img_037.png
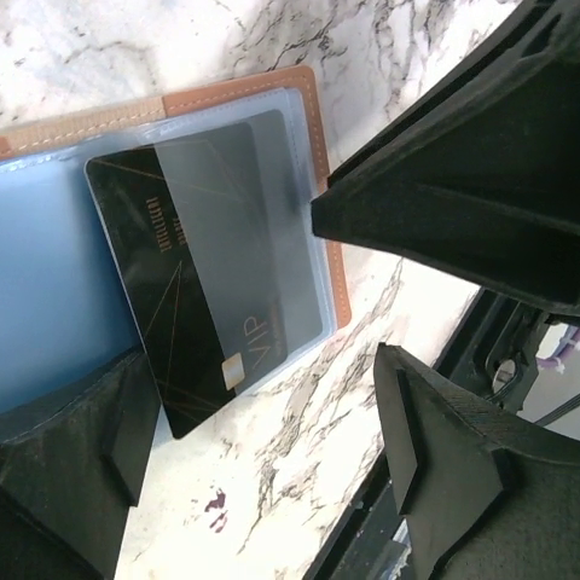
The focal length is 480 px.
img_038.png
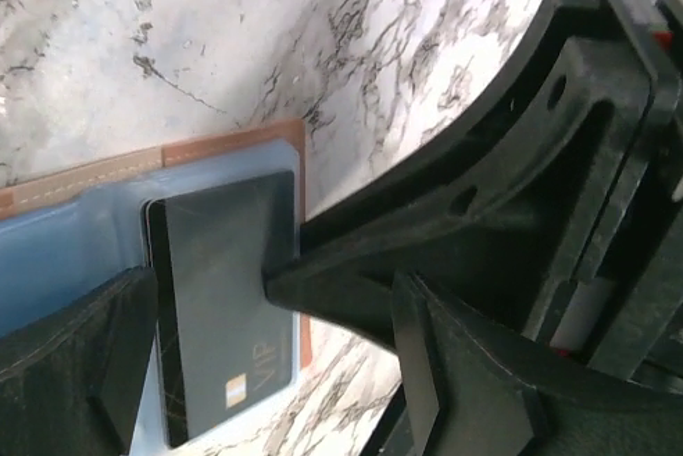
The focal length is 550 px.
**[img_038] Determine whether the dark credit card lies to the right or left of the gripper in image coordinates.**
left

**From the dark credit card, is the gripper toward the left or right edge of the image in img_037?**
right

